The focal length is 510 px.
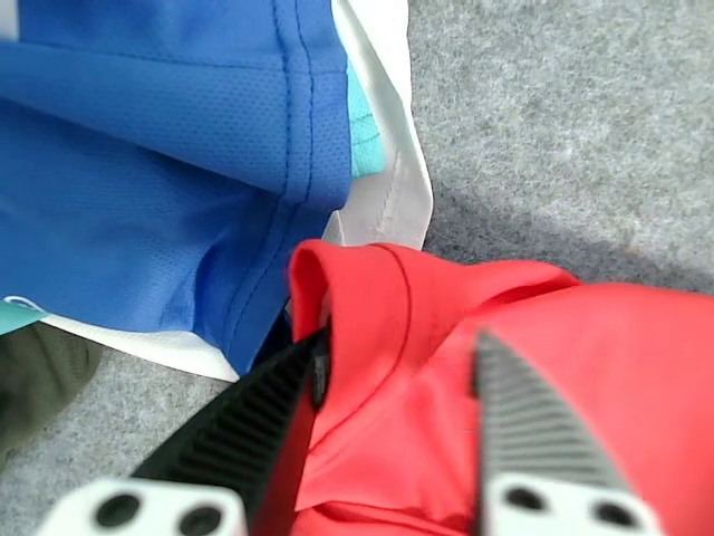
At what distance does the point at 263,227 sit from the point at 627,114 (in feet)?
0.413

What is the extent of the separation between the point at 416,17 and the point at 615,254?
10.7 cm

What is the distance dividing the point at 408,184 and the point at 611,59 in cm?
7.7

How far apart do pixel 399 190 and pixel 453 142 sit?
2.7 centimetres

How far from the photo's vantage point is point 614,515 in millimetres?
71

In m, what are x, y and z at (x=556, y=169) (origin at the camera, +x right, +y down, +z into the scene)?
(0.072, -0.032, 0.174)

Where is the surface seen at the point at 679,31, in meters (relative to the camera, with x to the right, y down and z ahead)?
(0.106, -0.074, 0.162)

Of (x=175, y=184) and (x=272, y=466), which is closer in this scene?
(x=272, y=466)

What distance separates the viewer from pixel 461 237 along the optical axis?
0.578ft

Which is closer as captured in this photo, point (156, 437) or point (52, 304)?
point (52, 304)

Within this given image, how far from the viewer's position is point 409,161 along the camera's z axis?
0.162 m

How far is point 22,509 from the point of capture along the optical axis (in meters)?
0.200

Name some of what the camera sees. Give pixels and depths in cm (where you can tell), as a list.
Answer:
- white shirt (406, 194): 16.5 cm
- red shirt (368, 302)

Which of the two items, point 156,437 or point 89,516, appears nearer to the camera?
point 89,516

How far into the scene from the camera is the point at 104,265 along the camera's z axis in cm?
14.1

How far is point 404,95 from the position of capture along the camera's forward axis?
0.156 metres

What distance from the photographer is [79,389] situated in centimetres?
18.7

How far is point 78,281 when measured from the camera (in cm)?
14.2
